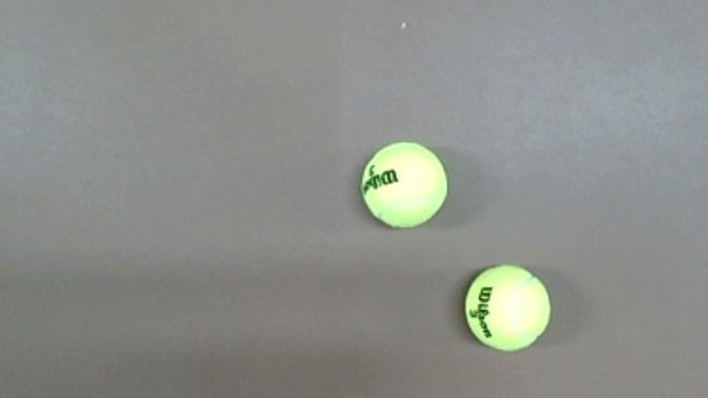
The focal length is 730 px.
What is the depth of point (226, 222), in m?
0.632
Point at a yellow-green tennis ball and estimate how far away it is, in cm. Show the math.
Location: (406, 184)
Endpoints: (381, 220), (428, 150)
Size in pixels = √((428 - 381)² + (220 - 150)²) = 84 px
Real size ≈ 6.7 cm
Depth = focal length × real size / size in pixels = 730 × 6.7 / 84 = 58.2 cm
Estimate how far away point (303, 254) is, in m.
0.631
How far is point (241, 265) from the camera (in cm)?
63.4
